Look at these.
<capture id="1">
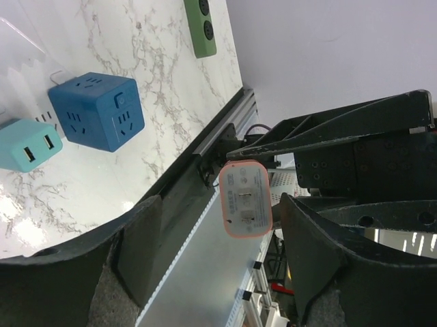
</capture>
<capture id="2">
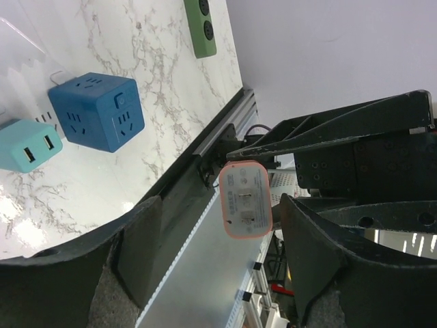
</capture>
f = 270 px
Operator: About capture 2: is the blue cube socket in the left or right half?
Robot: Left.
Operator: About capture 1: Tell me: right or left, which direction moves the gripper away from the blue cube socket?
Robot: Right.
